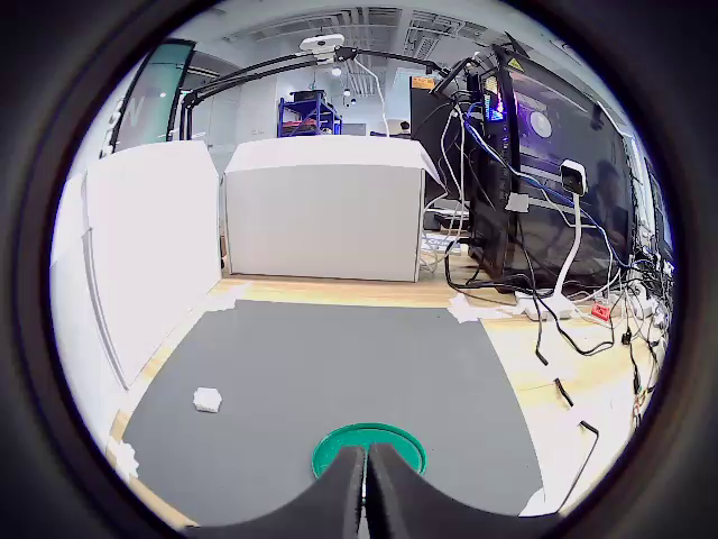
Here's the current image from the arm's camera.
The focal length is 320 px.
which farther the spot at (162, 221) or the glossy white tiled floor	not in this picture
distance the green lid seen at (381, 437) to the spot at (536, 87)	570 mm
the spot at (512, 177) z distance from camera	420 mm
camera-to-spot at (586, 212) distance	419 mm
